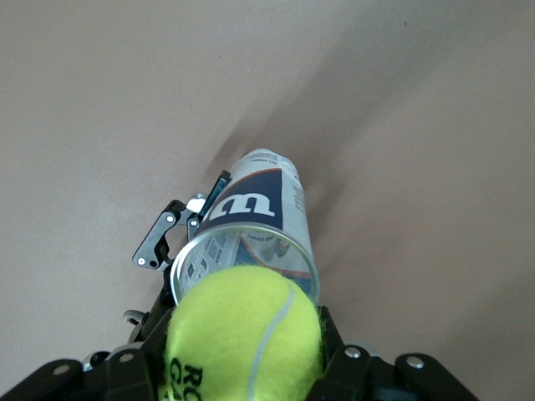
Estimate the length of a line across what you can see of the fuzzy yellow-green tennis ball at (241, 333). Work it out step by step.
Real size ≈ 6.1 cm
Edge pixels: (168, 333), (320, 333)
Size in the image = 320 - 168 = 152 px
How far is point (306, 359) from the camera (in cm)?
11.8
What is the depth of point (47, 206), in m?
0.365
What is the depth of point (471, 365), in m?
0.473
